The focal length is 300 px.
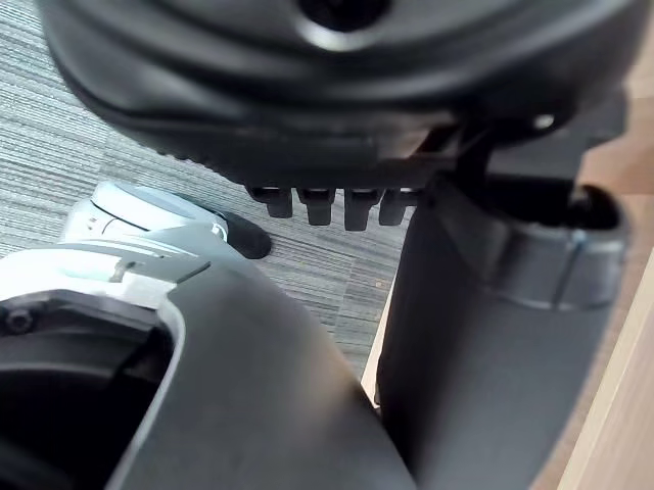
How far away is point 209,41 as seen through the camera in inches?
1.52

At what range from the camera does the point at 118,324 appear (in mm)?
97

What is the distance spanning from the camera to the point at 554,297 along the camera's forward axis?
0.144 ft

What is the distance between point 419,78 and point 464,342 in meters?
0.040

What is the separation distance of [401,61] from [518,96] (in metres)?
0.018

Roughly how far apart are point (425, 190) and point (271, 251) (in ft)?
1.893

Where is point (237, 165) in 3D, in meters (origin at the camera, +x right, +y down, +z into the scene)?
(-0.022, -0.021, 0.066)

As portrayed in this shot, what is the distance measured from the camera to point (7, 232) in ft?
1.461

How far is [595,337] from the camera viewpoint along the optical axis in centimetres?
4.6

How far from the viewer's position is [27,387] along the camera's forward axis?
0.243 ft

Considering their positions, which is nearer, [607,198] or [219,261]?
[607,198]

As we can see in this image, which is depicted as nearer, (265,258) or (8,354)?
(8,354)

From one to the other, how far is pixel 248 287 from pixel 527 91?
0.260ft

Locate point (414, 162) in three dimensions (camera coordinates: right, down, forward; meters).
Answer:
(0.015, -0.020, 0.061)

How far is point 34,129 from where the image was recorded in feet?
1.420

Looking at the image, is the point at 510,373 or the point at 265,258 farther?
the point at 265,258

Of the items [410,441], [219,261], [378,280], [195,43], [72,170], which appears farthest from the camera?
[378,280]

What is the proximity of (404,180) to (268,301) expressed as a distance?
5.1 cm

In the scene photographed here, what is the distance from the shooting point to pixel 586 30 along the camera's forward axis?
36mm

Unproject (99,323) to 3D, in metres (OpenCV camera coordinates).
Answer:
(-0.076, 0.019, 0.096)

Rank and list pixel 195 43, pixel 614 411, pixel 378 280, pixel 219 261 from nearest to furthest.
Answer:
pixel 195 43 < pixel 219 261 < pixel 614 411 < pixel 378 280

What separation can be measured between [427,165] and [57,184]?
23.83 inches

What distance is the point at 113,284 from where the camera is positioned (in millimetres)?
77
